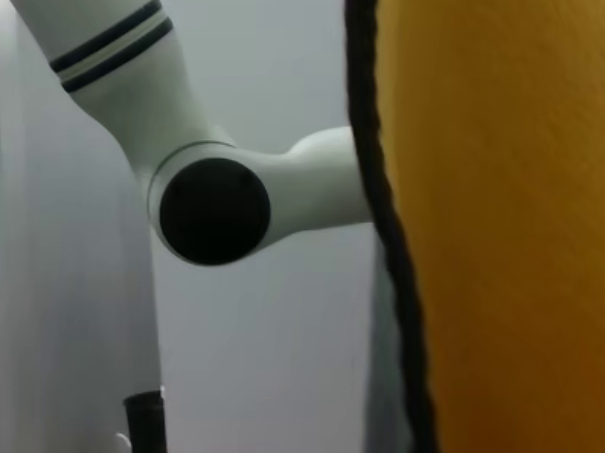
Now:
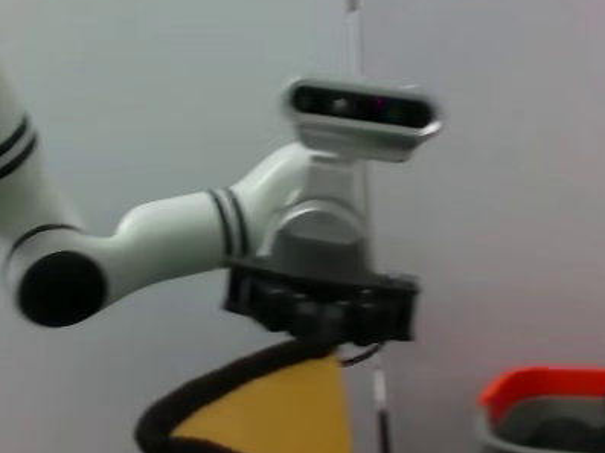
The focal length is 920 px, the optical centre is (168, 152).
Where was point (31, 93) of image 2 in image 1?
[203, 23]
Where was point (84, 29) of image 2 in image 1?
out of view
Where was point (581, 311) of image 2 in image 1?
out of view
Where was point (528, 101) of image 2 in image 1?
out of view
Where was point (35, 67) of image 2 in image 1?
out of view
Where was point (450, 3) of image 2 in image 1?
out of view
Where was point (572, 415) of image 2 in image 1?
out of view
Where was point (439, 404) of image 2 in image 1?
out of view
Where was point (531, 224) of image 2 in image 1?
out of view
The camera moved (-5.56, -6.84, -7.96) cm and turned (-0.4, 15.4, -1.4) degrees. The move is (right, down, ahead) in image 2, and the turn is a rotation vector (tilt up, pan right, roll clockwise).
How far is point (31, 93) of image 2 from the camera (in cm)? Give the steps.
In image 1: (203, 23)
Lens distortion: small
With the camera's turn undone = (203, 23) rotated by (0.4, -15.4, 1.4) degrees = (-45, 11)
Disparity in y = 11 - 93 = -82 px
Pixels from centre = 11 - 152 = -141 px
Depth = (focal length * move down - pixels from centre * move ahead) / disparity = (920 * (-6.84) - (-141) * (-7.96)) / (-82) = (-6292.8 - 1122.36) / (-82) = -7415.16 / (-82) = 90.4 cm
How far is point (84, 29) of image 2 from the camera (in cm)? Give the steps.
In image 1: out of view, so can't triangulate
Depth: about 89.8 cm
